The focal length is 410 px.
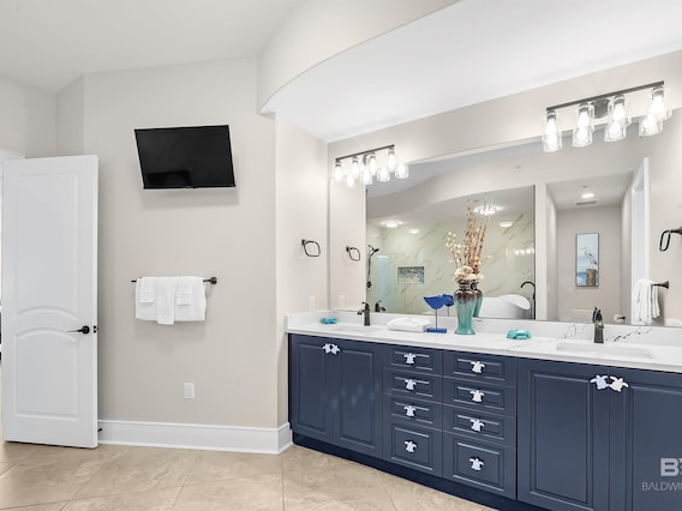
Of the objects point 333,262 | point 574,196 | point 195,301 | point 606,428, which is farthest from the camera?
point 333,262

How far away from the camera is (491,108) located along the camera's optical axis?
276cm

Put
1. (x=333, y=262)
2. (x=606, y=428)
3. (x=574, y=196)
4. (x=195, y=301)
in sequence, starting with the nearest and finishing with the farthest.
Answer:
(x=606, y=428), (x=574, y=196), (x=195, y=301), (x=333, y=262)

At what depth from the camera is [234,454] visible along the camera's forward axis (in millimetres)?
2978

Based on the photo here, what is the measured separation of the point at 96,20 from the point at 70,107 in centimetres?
105

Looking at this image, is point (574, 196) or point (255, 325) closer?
point (574, 196)

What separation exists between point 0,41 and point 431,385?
3660 millimetres

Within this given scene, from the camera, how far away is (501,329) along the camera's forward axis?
107 inches

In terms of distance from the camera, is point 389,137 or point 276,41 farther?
point 389,137

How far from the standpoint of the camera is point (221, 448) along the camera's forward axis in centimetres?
305

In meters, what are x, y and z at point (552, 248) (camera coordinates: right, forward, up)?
(1.39, 2.61, 0.04)

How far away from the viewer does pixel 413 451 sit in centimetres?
244

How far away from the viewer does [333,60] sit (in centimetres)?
235

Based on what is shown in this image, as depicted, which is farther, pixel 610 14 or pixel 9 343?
pixel 9 343

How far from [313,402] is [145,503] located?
1139 mm

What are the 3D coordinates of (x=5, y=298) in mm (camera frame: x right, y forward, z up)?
(-2593, 3244, -330)

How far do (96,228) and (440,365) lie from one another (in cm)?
267

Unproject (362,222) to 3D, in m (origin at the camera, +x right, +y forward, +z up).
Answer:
(0.18, 3.45, 0.28)

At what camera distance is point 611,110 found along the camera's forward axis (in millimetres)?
2268

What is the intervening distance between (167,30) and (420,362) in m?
2.72

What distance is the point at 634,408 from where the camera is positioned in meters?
1.78

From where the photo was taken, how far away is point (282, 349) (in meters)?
3.08

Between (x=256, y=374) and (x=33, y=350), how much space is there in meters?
1.75
